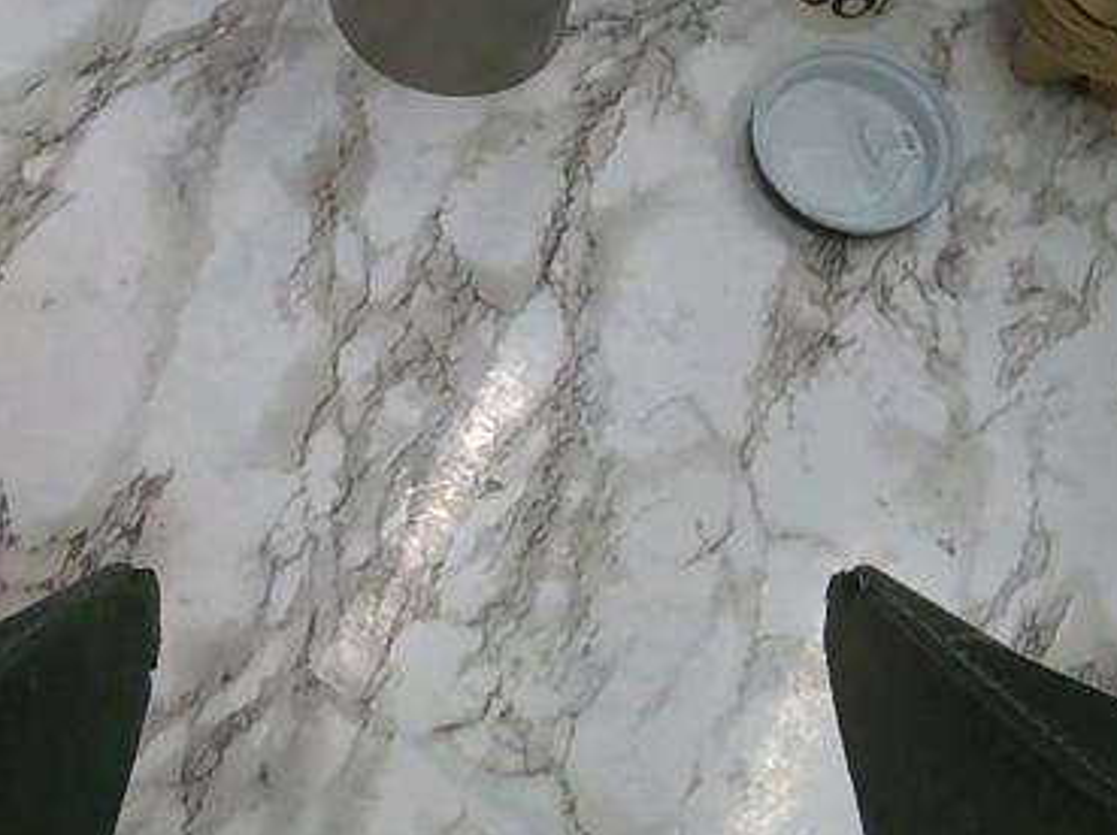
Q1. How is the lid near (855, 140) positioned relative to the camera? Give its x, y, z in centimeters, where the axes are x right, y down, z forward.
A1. (14.1, -13.5, 52.7)

